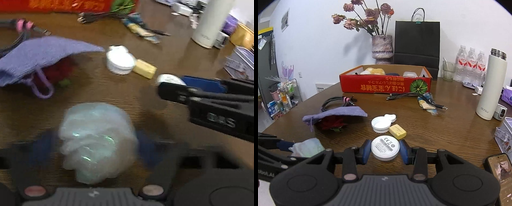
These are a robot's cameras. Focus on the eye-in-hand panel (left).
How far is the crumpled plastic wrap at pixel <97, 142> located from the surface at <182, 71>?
approx. 10.5 inches
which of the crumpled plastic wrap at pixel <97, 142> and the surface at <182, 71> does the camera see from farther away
the surface at <182, 71>
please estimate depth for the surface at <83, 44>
approx. 9.0 inches
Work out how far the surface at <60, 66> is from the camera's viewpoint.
approx. 8.8 inches
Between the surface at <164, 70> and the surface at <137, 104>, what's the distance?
approx. 4.3 inches
